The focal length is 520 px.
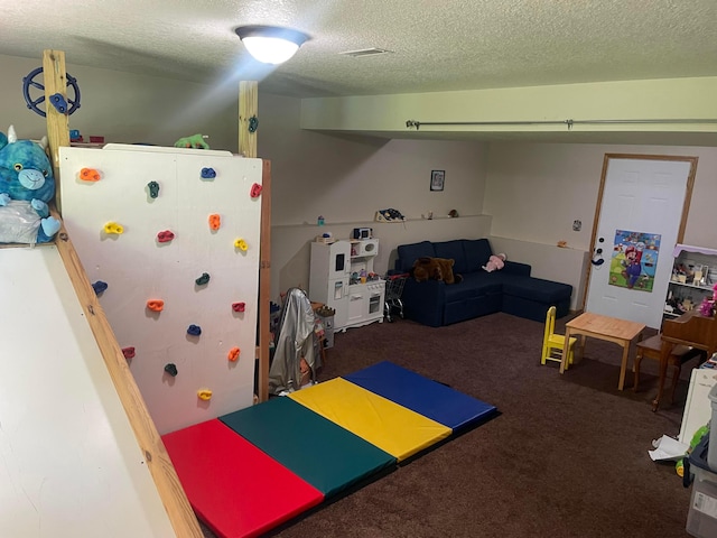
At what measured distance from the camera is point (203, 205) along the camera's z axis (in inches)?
129

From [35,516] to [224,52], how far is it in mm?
2494

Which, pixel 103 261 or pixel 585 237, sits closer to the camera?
pixel 103 261

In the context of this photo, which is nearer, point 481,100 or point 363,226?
point 481,100

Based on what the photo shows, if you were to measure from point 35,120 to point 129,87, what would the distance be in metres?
0.73

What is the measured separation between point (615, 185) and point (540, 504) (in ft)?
15.9

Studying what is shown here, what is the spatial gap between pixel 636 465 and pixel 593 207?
4.15 m

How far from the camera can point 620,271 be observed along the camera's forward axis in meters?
6.67

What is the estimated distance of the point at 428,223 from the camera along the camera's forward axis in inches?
279

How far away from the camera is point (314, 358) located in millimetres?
4500

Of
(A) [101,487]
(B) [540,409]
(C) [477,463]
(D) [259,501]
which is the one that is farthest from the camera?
(B) [540,409]

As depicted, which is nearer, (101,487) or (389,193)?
(101,487)

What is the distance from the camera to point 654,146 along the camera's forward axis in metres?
6.23

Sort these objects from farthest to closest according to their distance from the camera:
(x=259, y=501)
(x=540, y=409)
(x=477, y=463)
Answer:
(x=540, y=409) > (x=477, y=463) > (x=259, y=501)

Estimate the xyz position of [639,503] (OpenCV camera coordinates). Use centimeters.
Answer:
(168, 141, 312)

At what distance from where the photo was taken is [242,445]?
3309 millimetres

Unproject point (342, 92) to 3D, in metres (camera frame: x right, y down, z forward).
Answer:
(-0.14, -1.57, 4.64)

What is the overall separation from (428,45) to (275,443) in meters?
2.53

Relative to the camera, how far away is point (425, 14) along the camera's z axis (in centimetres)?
204

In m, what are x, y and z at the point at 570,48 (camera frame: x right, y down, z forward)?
(1.02, -1.06, 2.51)

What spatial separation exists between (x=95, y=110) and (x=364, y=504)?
3.46 metres

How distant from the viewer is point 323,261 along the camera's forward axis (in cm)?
554

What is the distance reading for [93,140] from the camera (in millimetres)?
3607
